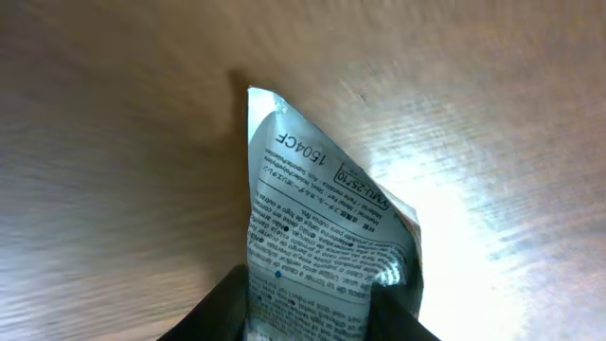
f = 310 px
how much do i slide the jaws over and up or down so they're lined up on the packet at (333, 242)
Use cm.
0.9 cm right and 2.1 cm up

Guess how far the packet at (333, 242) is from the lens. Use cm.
8.0 cm

